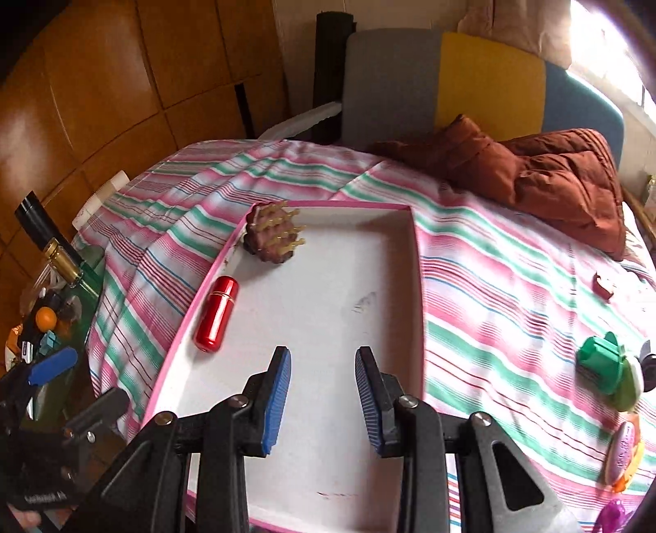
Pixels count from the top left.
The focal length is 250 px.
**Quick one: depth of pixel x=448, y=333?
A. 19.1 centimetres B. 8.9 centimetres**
A

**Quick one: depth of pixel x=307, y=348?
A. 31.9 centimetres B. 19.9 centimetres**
B

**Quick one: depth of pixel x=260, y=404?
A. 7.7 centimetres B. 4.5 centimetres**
A

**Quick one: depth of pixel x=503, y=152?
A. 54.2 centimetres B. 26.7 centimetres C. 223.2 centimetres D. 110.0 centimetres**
B

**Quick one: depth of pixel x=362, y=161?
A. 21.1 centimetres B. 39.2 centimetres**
B

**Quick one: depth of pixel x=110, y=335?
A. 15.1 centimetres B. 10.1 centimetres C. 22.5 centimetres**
C

